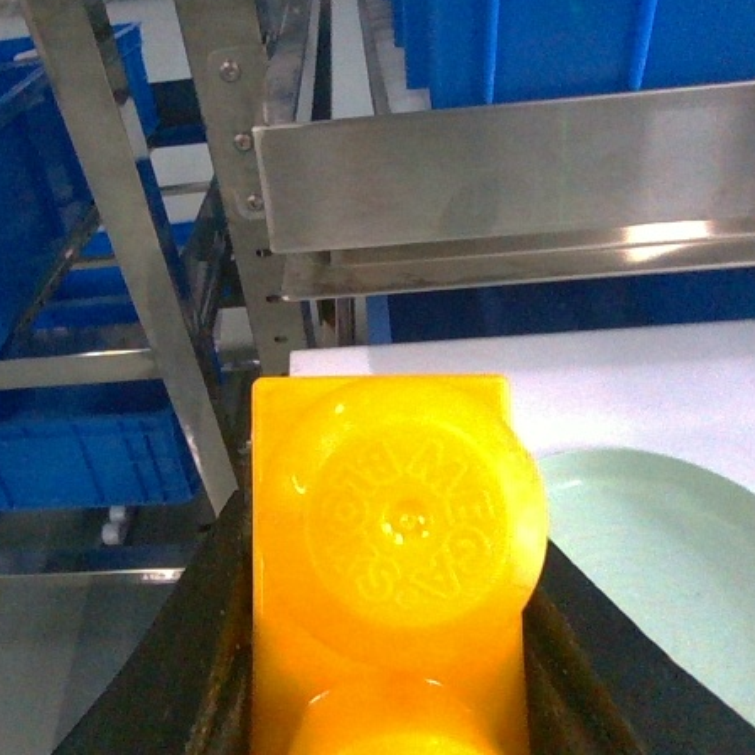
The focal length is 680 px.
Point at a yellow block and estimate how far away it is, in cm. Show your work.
Position in the image: (401, 503)
Edge pixels: (253, 565), (541, 565)
Apparent size = 541 - 253 = 288 px
Actual size ≈ 3.0 cm
Distance = focal length · actual size / apparent size = 680 · 3.0 / 288 = 7.1 cm
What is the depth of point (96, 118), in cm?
42.7
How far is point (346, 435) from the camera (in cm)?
7.4
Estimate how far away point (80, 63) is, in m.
0.40
